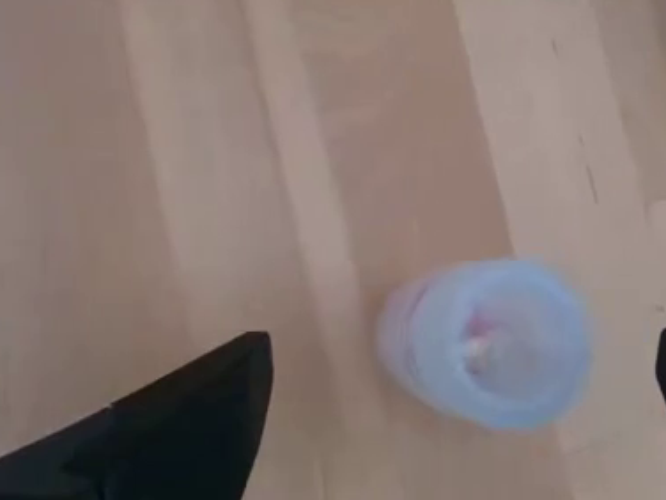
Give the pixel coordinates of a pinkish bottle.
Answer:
(489, 343)

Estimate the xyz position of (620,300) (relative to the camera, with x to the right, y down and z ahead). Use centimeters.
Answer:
(9.0, 1.6, 16.8)

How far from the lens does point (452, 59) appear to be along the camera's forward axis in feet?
0.567

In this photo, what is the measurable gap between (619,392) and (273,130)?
0.423ft

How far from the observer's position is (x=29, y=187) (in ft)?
0.517

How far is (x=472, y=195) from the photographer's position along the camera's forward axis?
0.168m

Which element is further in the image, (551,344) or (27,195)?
(27,195)

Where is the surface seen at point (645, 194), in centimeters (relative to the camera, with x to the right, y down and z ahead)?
(10.0, -1.8, 17.3)

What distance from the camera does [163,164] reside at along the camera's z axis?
161 millimetres

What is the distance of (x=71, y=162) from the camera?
6.27 inches

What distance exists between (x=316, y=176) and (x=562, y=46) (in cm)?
9.0

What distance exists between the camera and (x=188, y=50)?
16.6 centimetres

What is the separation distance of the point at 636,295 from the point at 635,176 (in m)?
0.038

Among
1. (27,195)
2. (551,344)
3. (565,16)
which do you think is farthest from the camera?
(565,16)

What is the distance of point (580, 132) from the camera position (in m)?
0.174

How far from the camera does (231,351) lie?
10.2 cm

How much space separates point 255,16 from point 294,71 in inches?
0.74

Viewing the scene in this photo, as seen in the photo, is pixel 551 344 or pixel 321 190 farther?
pixel 321 190
